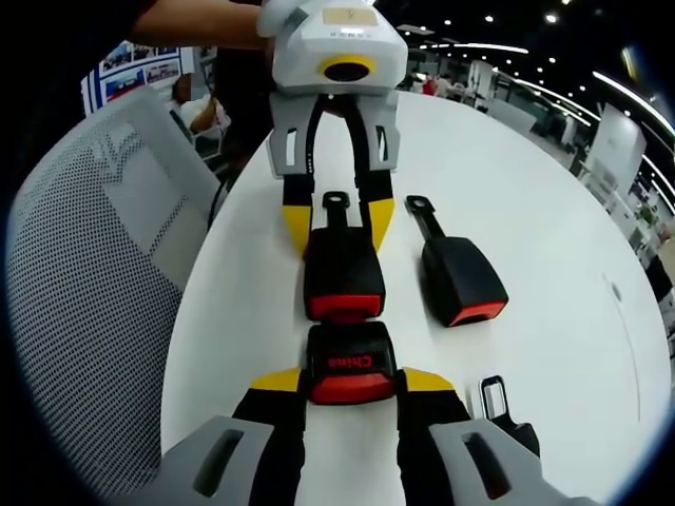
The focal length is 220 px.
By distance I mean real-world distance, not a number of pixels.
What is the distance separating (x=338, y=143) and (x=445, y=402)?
15.51 inches

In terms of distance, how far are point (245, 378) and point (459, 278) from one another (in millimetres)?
160

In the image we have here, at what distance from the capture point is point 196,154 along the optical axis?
203 mm

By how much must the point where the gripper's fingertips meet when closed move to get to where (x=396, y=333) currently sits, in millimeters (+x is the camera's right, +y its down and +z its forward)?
(32, -11, 22)

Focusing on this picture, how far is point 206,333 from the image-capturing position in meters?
0.139

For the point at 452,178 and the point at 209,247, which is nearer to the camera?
the point at 209,247

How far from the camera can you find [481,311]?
0.437 ft

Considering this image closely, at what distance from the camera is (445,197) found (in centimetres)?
26.0

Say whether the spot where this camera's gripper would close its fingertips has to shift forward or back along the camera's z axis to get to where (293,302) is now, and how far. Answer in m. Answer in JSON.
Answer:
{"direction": "forward", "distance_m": 0.036}

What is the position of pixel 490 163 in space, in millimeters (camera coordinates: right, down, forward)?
(315, -209, 371)

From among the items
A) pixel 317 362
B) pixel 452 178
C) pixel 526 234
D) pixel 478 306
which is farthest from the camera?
pixel 452 178

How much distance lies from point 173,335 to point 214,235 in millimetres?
112

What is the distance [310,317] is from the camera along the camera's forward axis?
140 millimetres

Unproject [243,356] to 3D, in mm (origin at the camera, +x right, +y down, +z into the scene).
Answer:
(-69, 65, 132)

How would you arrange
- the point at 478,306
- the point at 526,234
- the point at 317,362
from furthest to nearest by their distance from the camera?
the point at 526,234, the point at 478,306, the point at 317,362

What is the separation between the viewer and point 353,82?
0.104 meters

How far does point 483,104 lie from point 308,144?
18.646 feet

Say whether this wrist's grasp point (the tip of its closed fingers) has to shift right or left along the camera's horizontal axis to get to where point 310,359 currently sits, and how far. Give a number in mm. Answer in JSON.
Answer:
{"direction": "left", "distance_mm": 22}

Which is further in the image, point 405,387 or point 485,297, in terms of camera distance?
point 485,297

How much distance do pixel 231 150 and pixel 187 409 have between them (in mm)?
1582

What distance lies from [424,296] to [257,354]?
131 mm

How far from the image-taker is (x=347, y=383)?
104 mm

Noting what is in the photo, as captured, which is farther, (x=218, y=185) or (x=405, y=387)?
(x=218, y=185)

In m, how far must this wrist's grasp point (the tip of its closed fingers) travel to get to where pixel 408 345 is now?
0.044

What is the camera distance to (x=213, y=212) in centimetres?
23.0

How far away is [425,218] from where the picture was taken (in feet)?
0.692

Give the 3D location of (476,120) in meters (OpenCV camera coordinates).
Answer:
(0.591, -0.630, 0.725)
